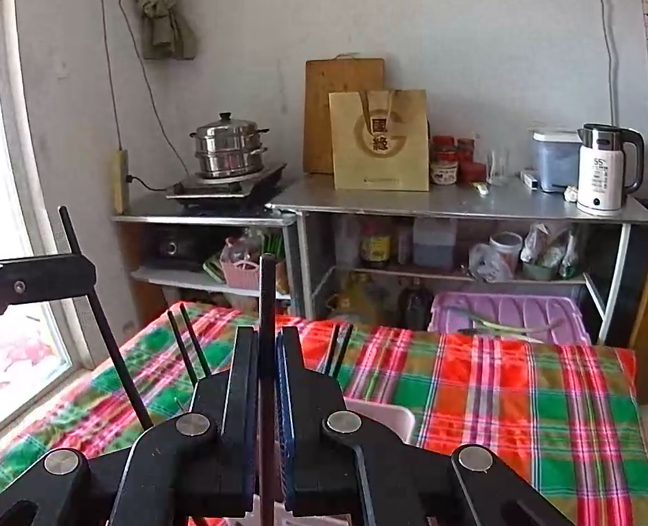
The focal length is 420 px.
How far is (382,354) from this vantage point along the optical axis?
23.40 inches

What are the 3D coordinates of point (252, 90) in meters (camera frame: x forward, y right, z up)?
(1.601, -0.278, 0.703)

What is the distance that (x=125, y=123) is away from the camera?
1.428 metres

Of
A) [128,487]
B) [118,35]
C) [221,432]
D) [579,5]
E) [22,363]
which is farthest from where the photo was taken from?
[22,363]

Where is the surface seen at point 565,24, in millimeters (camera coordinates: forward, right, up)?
(1159, 910, 818)

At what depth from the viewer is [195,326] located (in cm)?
68.6

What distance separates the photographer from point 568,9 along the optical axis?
1.130 m

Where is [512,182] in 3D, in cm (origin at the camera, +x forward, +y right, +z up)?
(136.2, 67.0, 26.9)

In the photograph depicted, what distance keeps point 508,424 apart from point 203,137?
4.288ft

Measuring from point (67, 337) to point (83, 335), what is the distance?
8.2 centimetres

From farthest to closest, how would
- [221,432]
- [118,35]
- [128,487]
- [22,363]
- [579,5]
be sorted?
[22,363]
[118,35]
[579,5]
[221,432]
[128,487]

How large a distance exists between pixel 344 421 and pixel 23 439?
0.552m

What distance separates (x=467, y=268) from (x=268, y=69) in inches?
42.69

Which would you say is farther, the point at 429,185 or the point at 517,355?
the point at 429,185

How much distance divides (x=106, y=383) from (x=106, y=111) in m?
1.183

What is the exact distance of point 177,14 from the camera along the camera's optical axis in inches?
59.27

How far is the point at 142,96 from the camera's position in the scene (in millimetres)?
1490

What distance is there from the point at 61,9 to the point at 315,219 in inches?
46.00

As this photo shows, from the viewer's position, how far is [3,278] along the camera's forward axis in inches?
4.81

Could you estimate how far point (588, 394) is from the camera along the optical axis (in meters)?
0.459

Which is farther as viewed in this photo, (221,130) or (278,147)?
(278,147)

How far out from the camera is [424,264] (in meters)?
1.538

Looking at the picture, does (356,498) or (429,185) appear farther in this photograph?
(429,185)
